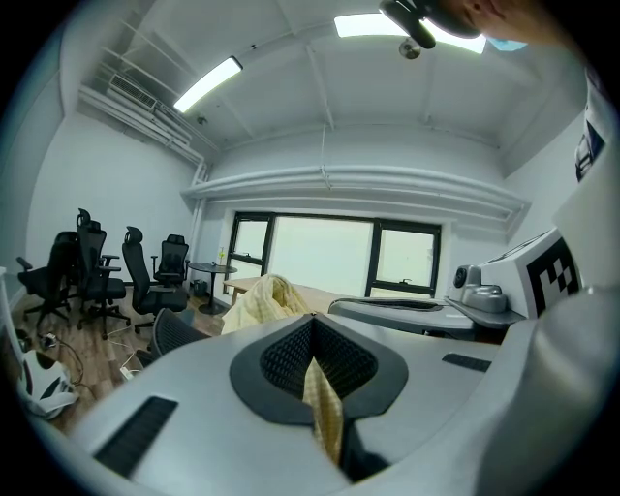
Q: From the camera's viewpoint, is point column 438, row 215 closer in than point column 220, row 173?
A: yes
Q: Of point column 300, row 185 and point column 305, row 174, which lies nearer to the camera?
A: For point column 300, row 185 versus point column 305, row 174, closer to the camera is point column 305, row 174.
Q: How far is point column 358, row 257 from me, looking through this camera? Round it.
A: Looking through the camera, point column 358, row 257 is about 2.2 m away.
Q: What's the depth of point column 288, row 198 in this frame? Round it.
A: Along the camera's viewing axis, point column 288, row 198 is 2.3 m out.
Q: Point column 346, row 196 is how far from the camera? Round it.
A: Looking through the camera, point column 346, row 196 is about 2.0 m away.
